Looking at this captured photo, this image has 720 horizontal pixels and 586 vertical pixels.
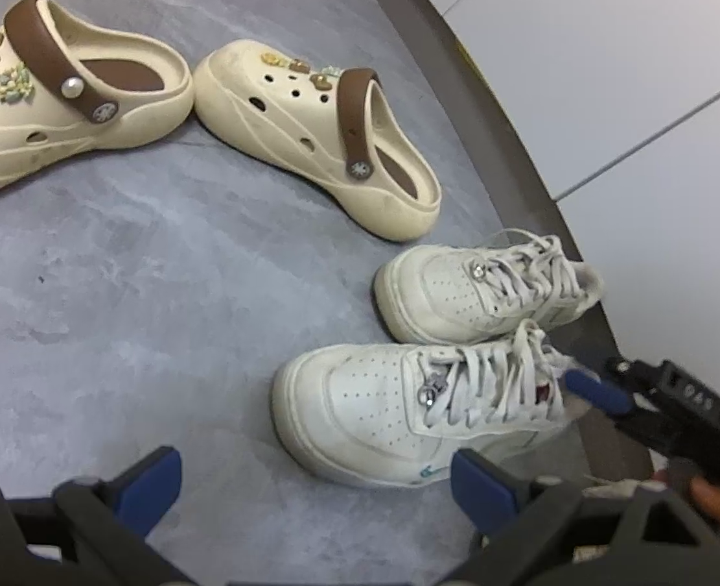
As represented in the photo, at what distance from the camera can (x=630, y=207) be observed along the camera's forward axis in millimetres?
457

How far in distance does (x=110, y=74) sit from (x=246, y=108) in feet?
0.357

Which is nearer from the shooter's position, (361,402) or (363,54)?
(361,402)

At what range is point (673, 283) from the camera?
42.3 centimetres

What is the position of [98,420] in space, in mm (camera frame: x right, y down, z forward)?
(-141, 66, 224)

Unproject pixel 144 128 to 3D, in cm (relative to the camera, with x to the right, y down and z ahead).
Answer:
(-14.7, -11.9, 29.8)

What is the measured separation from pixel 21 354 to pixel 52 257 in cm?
6.5

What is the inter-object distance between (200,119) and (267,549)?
1.064 ft

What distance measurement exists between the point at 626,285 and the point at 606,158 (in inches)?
5.58

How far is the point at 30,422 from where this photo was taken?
7.83 inches

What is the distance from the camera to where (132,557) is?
2.39 inches

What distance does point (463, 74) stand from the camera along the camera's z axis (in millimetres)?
648

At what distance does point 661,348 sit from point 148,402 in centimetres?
47.8

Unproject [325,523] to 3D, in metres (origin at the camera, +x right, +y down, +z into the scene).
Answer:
(-0.020, 0.146, 0.280)

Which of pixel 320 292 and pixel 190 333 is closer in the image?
pixel 190 333

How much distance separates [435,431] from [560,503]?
182 mm

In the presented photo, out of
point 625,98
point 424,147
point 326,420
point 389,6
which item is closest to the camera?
point 326,420

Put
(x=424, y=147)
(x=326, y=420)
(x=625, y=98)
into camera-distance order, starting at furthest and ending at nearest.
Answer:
(x=424, y=147), (x=625, y=98), (x=326, y=420)

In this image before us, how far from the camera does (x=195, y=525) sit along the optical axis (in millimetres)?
230

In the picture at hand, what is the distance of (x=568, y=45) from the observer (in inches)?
19.33

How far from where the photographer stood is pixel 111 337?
250 millimetres

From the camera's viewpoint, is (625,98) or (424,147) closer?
(625,98)

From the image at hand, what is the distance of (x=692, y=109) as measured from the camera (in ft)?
1.284
